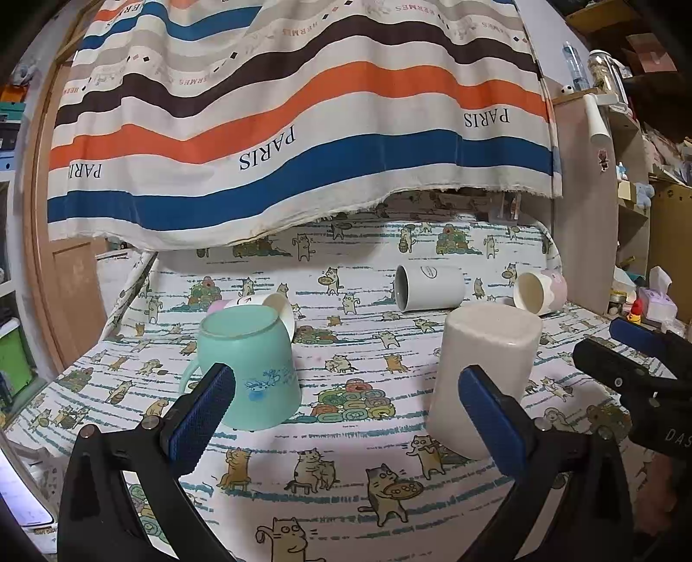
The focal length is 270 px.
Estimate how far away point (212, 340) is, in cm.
18.2
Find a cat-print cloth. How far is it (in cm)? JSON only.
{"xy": [351, 479], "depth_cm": 15.2}
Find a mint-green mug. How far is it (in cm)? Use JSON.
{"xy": [246, 338], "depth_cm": 18.5}
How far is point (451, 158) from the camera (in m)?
0.399
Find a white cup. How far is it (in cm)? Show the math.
Pixel: (421, 287)
Opposite edges: (428, 265), (431, 309)
Size in the image = √((431 - 428)² + (309 - 265)²) = 44 px
Physical size ≈ 7.4 cm
Distance = focal length × physical size / size in the image = 270 × 7.4 / 44 = 45.4 cm
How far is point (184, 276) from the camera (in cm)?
45.7
